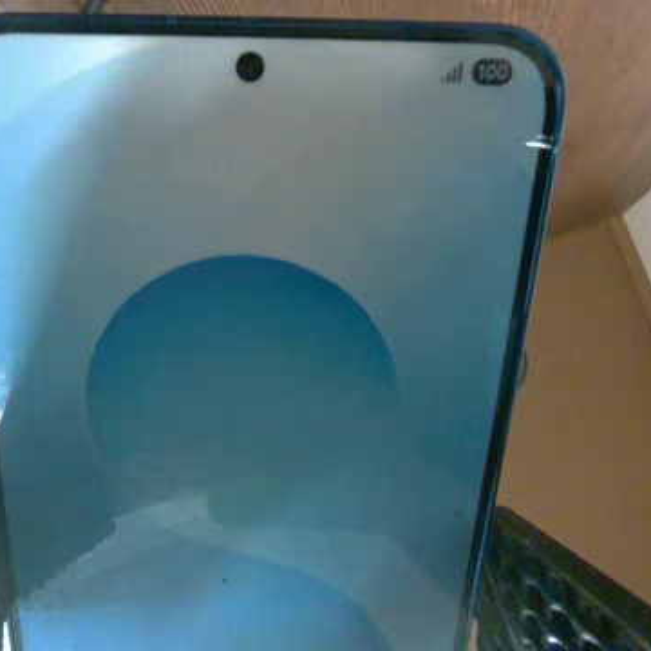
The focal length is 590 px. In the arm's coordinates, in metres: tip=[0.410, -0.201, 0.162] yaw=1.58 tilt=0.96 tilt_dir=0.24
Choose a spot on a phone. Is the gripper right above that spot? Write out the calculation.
Phone: pixel (248, 188)
Where the gripper would land: (246, 534)
Gap right in the image ≈ 0.014 m
Gap up in the image ≈ 0.031 m
Image right, in the arm's axes = (cos(yaw), sin(yaw)) = (cos(1.58), sin(1.58)) = (-0.009, 1.000)
Image up, in the arm's axes = (-sin(yaw), cos(yaw)) = (-1.000, -0.009)
Move = gap right * image right + gap up * image up = 0.014 * (-0.009, 1.000) + 0.031 * (-1.000, -0.009) = (-0.031, 0.014) m
Goal = tip + move = (0.410, -0.201) + (-0.031, 0.014) = (0.379, -0.187) m
Length of the move = sqrt((-0.031)^2 + 0.014^2) = 0.034 m
Lined up (within 0.02 m)? 0.034 >= 0.02, so no
